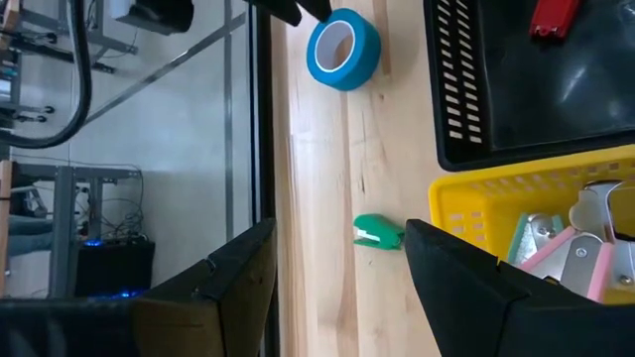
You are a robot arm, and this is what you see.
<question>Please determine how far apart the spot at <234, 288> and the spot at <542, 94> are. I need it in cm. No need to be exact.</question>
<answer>~21 cm</answer>
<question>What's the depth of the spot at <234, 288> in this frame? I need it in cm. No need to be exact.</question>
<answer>~6 cm</answer>
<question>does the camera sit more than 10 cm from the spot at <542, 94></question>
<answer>yes</answer>
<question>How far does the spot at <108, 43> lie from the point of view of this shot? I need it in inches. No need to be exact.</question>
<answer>~106 in</answer>
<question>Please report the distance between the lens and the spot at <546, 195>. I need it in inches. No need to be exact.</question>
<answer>~7 in</answer>
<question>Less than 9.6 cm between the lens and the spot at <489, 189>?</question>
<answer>no</answer>
